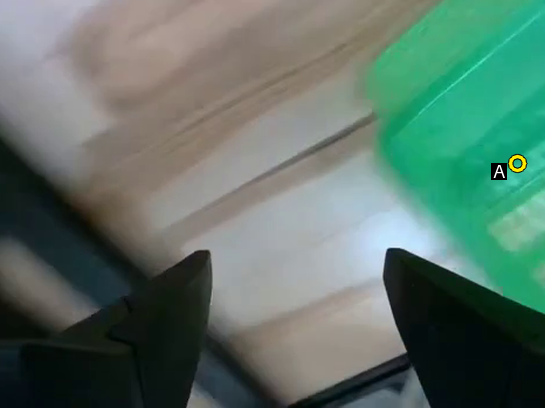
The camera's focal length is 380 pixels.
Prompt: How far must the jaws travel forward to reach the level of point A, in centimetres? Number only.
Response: 6.2

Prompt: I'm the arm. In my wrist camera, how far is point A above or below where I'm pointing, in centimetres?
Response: 1.6 up

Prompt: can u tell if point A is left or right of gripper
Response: right

